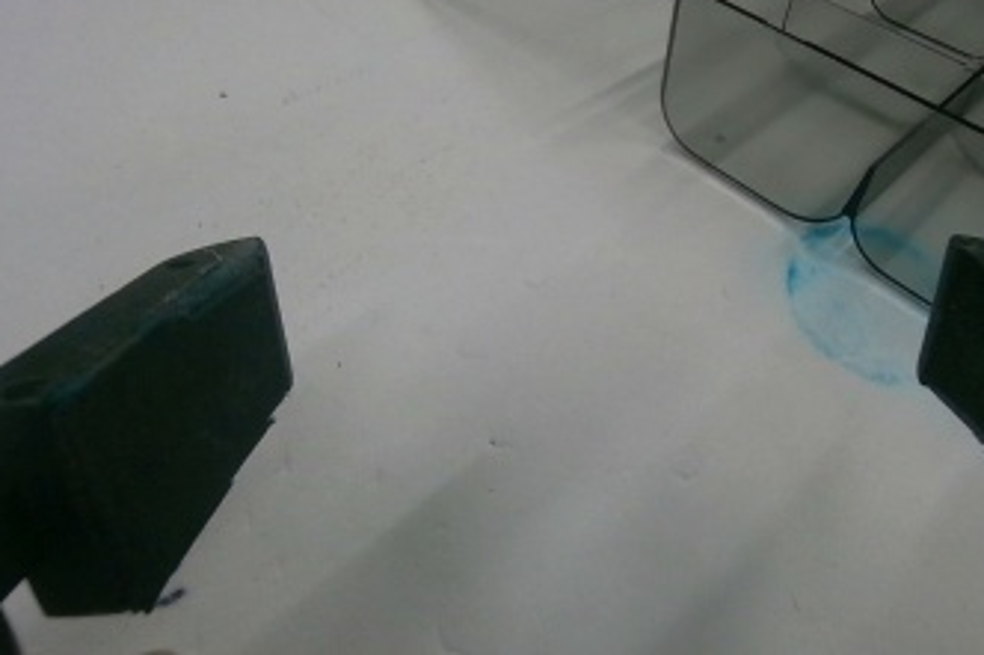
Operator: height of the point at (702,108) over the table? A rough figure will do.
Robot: Its height is 0.02 m.
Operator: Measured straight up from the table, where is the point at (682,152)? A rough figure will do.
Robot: Its height is 0.00 m.
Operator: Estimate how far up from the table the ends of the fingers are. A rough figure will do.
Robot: The tips are 0.04 m up.
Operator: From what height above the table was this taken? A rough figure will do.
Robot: The camera is at 0.12 m.
